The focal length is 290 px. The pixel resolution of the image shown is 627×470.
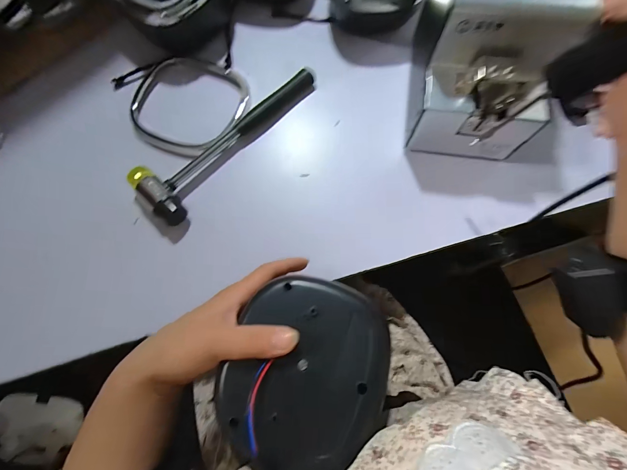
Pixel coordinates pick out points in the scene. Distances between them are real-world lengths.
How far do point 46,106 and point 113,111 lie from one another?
0.418 feet

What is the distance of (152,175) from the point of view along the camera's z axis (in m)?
0.366

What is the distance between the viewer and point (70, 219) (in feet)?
1.871

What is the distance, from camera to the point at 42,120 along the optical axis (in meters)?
0.487

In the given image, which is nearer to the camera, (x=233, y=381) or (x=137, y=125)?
(x=233, y=381)

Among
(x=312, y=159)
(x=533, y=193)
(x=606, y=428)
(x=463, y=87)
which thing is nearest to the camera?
(x=606, y=428)

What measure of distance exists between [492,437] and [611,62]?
0.782 ft

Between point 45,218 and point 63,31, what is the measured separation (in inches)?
12.53

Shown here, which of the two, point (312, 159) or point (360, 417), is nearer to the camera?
point (360, 417)

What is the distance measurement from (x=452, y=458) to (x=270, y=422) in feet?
0.382

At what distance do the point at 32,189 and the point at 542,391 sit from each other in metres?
0.729

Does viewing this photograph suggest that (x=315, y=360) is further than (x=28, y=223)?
No

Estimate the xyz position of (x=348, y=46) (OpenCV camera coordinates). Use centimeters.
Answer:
(5.2, -27.9, 43.4)

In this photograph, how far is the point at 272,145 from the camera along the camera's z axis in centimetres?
43.3

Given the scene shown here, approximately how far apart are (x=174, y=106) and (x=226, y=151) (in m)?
0.105

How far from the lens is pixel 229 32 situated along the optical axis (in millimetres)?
445

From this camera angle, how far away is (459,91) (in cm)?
31.1

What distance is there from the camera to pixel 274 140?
0.428m

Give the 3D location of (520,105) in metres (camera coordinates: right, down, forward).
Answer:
(0.207, -0.129, 0.293)

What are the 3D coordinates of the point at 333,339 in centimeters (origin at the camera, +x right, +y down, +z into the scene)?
(1.6, 8.3, 23.2)

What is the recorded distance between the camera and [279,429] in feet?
0.680

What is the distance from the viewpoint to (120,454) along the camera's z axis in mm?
213

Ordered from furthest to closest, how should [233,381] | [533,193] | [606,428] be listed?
[533,193] > [233,381] > [606,428]
